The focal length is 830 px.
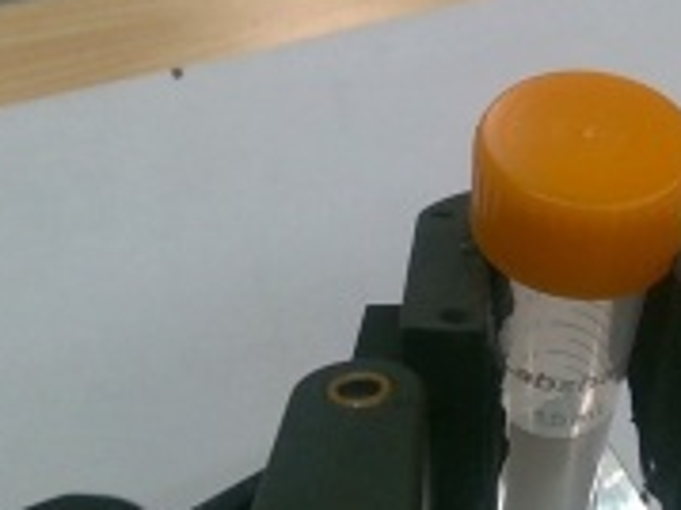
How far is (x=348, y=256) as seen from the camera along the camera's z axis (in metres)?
0.260

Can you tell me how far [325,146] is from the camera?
0.293 metres

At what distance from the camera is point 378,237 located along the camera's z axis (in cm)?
26.3

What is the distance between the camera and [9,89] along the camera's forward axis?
353 mm

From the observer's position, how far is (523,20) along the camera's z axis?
335mm

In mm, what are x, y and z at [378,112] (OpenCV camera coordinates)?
(15, -52, 304)

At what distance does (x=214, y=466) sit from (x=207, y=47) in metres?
0.205

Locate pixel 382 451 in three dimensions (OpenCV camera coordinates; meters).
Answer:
(0.003, 0.015, 0.065)

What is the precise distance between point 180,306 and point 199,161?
62 millimetres

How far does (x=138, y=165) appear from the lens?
293mm

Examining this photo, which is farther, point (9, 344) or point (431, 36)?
point (431, 36)

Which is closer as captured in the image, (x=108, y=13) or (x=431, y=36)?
(x=431, y=36)

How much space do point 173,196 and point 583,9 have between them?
0.612ft

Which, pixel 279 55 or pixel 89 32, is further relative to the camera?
pixel 89 32

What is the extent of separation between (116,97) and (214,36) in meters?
0.069

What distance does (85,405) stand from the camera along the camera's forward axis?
0.232 metres

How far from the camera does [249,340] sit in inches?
9.53
